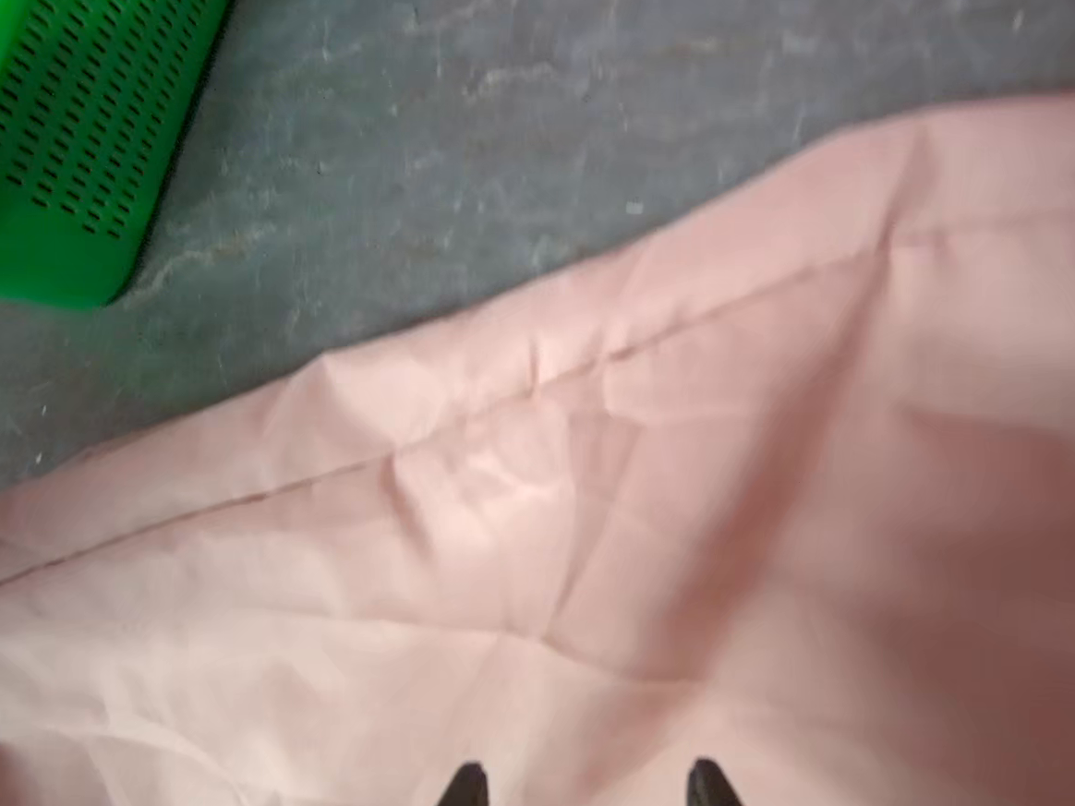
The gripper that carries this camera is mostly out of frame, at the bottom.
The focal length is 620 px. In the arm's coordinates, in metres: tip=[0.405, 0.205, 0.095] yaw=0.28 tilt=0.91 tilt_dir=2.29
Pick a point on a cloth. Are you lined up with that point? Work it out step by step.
Cloth: at (861, 585)
Where the gripper would land if it went straight down: (715, 749)
Gap right in the image ≈ 0.041 m
Gap up in the image ≈ 0.034 m
Image right, in the arm's axes = (cos(yaw), sin(yaw)) = (cos(0.28), sin(0.28)) = (0.961, 0.276)
Image up, in the arm's axes = (-sin(yaw), cos(yaw)) = (-0.276, 0.961)
Move = gap right × image right + gap up × image up = 0.041 × (0.961, 0.276) + 0.034 × (-0.276, 0.961) = (0.030, 0.044) m
Target = tip + move = (0.405, 0.205) + (0.030, 0.044) = (0.435, 0.249) m
Length of the move = √(0.030² + 0.044²) = 0.053 m
Lined up (within 0.02 m)? 0.053 ≥ 0.02, so no
